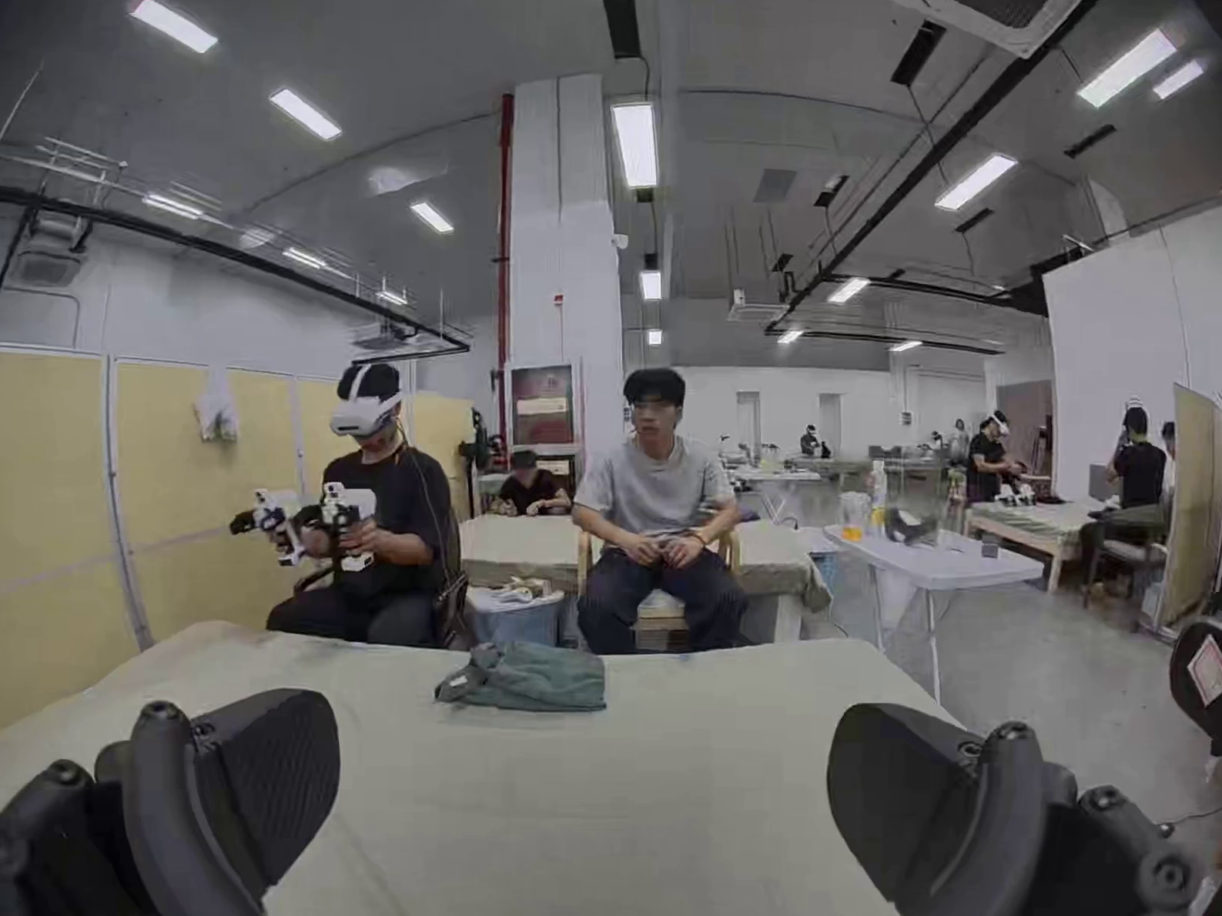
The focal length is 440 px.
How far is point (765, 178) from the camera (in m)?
5.54
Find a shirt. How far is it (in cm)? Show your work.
Location: (644, 495)
Edges: (579, 487), (729, 485)
Size in the image = √((729 - 579)² + (487 - 485)²) = 150 px
Physical size ≈ 54.1 cm
Distance from the camera = focal length · physical size / size in the image = 440 · 54.1 / 150 = 158.7 cm
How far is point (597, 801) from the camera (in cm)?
52.9
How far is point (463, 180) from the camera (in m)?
5.59
